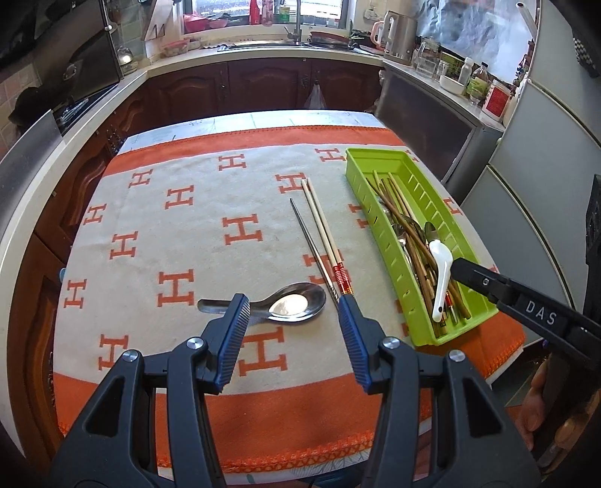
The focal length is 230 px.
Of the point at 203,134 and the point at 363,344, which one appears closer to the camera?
the point at 363,344

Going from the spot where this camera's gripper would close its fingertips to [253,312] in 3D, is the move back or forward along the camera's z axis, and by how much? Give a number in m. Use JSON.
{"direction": "forward", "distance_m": 0.088}

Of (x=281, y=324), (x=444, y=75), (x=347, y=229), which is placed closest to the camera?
(x=281, y=324)

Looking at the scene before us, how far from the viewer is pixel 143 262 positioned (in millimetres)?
244

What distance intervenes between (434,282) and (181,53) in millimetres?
1371

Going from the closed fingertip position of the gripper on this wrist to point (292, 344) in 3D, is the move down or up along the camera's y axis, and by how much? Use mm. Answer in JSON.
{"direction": "down", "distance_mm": 70}

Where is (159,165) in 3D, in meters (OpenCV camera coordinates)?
(-0.246, -0.128, 0.359)

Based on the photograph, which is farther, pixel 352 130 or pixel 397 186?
pixel 352 130

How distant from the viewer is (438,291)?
0.724ft

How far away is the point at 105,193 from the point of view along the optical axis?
31.4 centimetres

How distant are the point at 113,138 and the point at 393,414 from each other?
0.78m

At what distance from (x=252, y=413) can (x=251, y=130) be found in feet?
1.53

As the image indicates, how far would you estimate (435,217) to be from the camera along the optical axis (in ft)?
0.97

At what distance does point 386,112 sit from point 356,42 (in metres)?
0.56

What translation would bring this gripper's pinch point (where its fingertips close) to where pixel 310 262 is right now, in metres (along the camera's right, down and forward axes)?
(0.018, -0.004, 0.132)

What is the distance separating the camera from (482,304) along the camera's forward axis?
20.6cm

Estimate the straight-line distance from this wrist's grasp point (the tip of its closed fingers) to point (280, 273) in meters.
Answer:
0.12

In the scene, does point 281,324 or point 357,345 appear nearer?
point 357,345

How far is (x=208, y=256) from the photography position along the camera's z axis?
0.26m

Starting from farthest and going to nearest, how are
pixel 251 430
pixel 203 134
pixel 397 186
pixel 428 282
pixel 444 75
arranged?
pixel 444 75 > pixel 203 134 > pixel 397 186 > pixel 428 282 > pixel 251 430

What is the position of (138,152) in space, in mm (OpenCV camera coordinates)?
(-333, -178, 387)

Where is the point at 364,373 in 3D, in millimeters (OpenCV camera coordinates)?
(25, 48, 68)

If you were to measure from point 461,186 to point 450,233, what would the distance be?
56.8 cm

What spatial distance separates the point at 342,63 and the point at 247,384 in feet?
3.76

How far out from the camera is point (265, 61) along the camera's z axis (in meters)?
0.75

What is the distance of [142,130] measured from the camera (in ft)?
2.26

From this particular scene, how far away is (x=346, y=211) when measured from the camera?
313mm
